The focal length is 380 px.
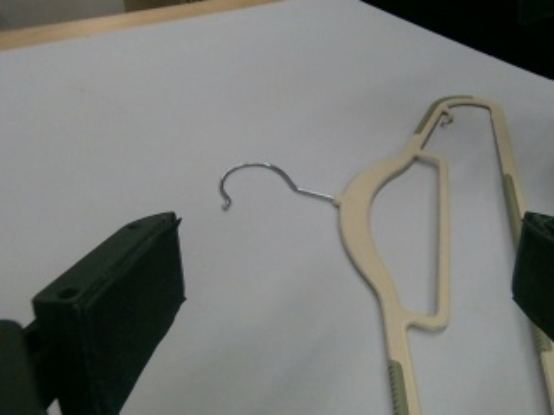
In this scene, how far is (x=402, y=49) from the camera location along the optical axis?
45.2 centimetres

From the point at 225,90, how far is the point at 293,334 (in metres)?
0.237

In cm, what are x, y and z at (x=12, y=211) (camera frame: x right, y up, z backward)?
(-15.0, -0.2, -22.6)

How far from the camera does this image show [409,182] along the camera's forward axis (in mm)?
273

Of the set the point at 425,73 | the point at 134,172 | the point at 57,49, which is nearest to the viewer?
the point at 134,172

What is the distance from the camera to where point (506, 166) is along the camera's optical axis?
29.2 centimetres

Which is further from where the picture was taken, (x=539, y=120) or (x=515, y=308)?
(x=539, y=120)

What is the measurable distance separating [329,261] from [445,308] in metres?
0.068

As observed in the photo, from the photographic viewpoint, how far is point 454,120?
1.124ft

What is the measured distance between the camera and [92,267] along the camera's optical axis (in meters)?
0.071

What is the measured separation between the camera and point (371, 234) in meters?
0.232

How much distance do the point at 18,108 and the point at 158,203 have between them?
0.152 meters

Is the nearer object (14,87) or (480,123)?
(14,87)

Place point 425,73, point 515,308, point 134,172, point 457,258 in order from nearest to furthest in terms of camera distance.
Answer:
point 515,308
point 457,258
point 134,172
point 425,73

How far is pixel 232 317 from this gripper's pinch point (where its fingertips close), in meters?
0.099

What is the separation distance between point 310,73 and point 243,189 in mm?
189

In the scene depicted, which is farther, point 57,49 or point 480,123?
point 57,49

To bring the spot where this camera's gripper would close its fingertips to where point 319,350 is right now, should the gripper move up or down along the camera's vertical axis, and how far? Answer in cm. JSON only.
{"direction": "down", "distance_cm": 6.1}

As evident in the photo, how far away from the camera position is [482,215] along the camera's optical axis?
0.832ft

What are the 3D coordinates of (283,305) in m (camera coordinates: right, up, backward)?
(0.004, -0.051, -0.195)

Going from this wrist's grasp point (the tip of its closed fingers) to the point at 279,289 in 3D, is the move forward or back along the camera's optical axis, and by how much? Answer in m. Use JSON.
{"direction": "forward", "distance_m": 0.089}

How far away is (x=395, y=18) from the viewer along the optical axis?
1.748 feet

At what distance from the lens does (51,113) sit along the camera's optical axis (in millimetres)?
297

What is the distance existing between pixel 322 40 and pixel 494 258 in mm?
331

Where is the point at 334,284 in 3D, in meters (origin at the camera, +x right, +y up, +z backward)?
(0.032, -0.043, -0.206)

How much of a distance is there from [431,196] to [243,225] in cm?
13.7

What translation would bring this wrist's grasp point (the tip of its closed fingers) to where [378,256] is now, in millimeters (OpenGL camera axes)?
(40, -22, -104)
